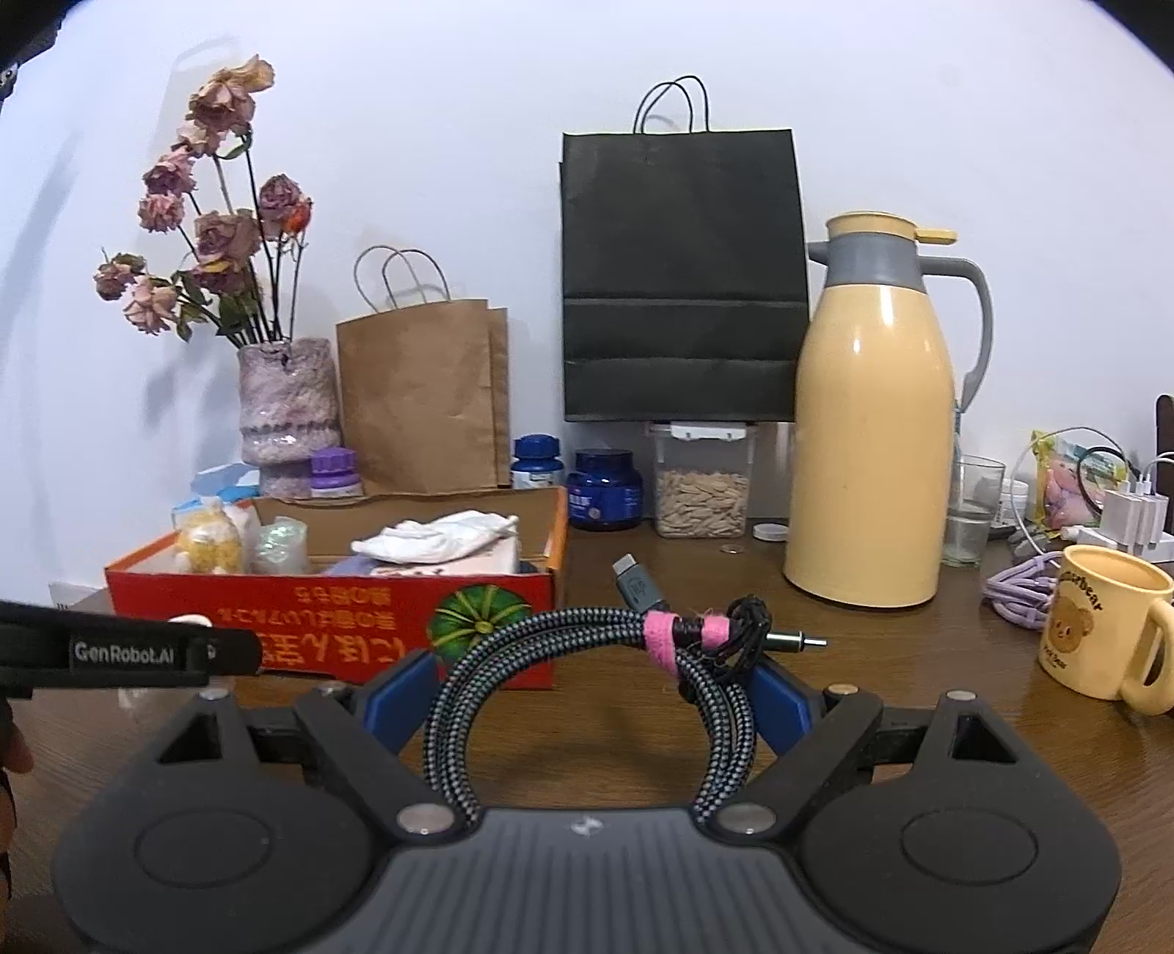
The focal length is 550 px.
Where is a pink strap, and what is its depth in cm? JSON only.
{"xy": [658, 624], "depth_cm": 14.4}
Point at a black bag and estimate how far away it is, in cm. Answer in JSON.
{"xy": [682, 233], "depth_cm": 48.4}
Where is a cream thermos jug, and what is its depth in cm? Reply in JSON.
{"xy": [874, 382], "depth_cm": 34.3}
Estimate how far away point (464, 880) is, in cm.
4.5
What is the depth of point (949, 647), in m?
0.31
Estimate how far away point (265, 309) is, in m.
0.56
